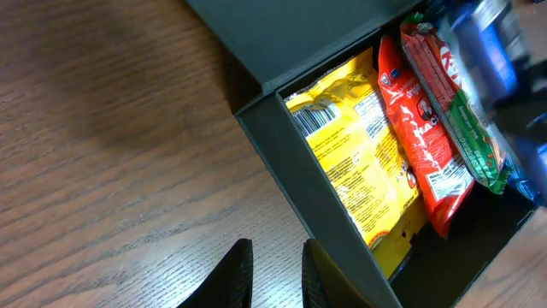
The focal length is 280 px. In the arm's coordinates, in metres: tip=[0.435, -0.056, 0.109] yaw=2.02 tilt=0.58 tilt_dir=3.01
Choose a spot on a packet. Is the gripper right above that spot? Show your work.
Packet: at (337, 109)
Where the gripper would land: (219, 202)
Gap right in the image ~ 0.072 m
Gap up in the image ~ 0.066 m
Image right, in the arm's axes = (cos(yaw), sin(yaw)) = (cos(2.02), sin(2.02)) = (-0.434, 0.901)
Image up, in the arm's axes = (-sin(yaw), cos(yaw)) = (-0.901, -0.434)
Move = gap right * image right + gap up * image up = 0.072 * (-0.434, 0.901) + 0.066 * (-0.901, -0.434) = (-0.091, 0.036) m
Goal = tip + move = (0.435, -0.056) + (-0.091, 0.036) = (0.344, -0.020) m
Length of the move = sqrt((-0.091)**2 + 0.036**2) = 0.098 m
Lined up (within 0.02 m)? 0.098 >= 0.02, so no
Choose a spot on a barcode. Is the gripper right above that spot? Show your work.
Barcode: at (312, 119)
Where the gripper would land: (219, 202)
Gap right in the image ~ 0.054 m
Gap up in the image ~ 0.059 m
Image right, in the arm's axes = (cos(yaw), sin(yaw)) = (cos(2.02), sin(2.02)) = (-0.434, 0.901)
Image up, in the arm's axes = (-sin(yaw), cos(yaw)) = (-0.901, -0.434)
Move = gap right * image right + gap up * image up = 0.054 * (-0.434, 0.901) + 0.059 * (-0.901, -0.434) = (-0.077, 0.023) m
Goal = tip + move = (0.435, -0.056) + (-0.077, 0.023) = (0.358, -0.033) m
Length of the move = sqrt((-0.077)**2 + 0.023**2) = 0.080 m
Lined up (within 0.02 m)? 0.080 >= 0.02, so no
